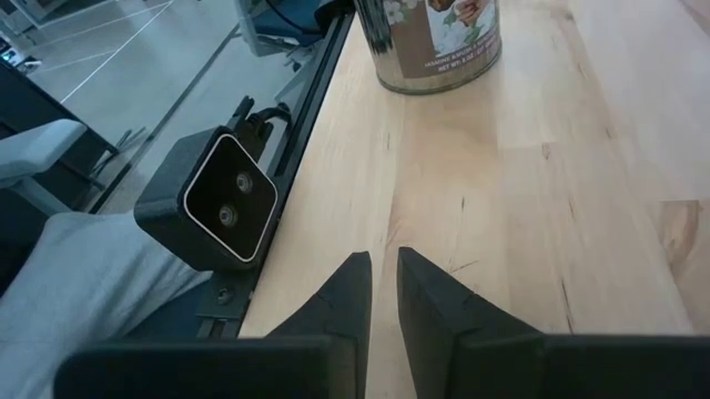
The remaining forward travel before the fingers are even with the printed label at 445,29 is 4.1 in.
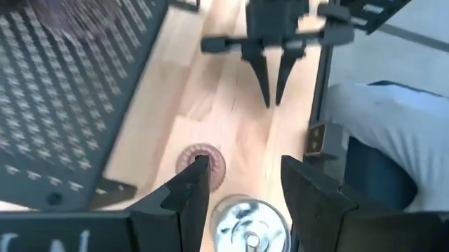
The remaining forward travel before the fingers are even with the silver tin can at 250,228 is 3.0 in.
